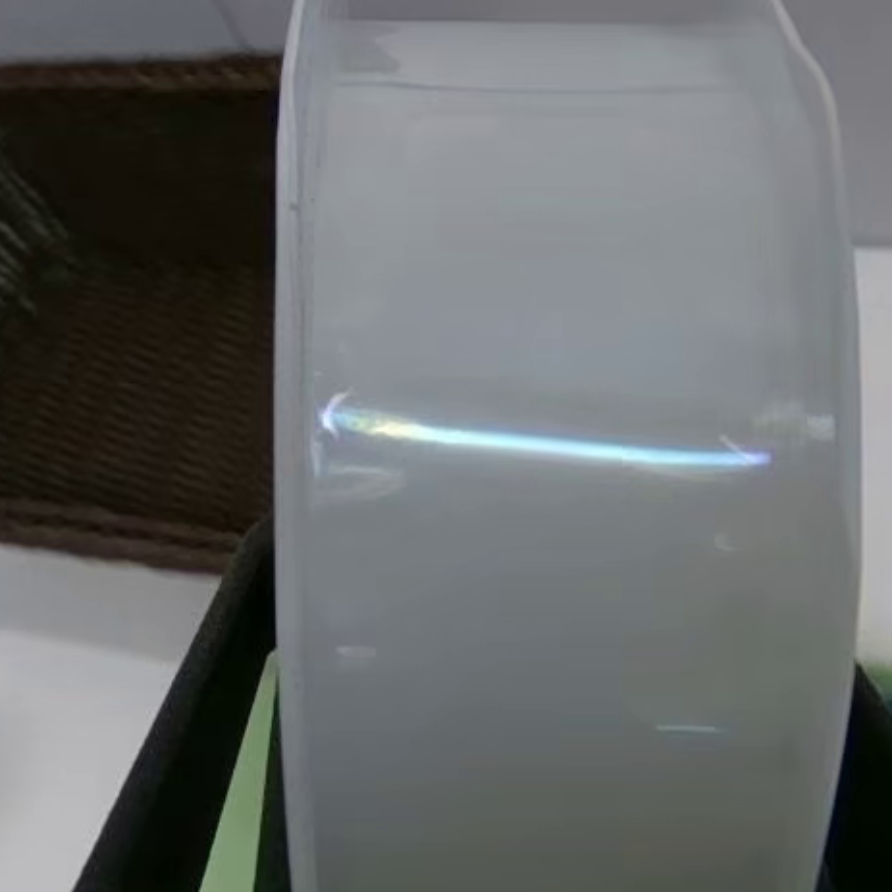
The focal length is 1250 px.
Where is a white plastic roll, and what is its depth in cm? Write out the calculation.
Position in the image: (569, 262)
Edges: (278, 555), (858, 547)
Span in pixels = sqrt((858 - 278)^2 + (555 - 547)^2) = 580 px
Physical span: about 3.2 cm
Depth = focal length * physical span / span in pixels = 1250 * 3.2 / 580 = 6.9 cm
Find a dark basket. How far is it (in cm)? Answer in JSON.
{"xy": [20, 365], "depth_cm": 58.7}
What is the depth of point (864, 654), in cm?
41.6
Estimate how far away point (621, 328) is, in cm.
7.0
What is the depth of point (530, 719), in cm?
7.0
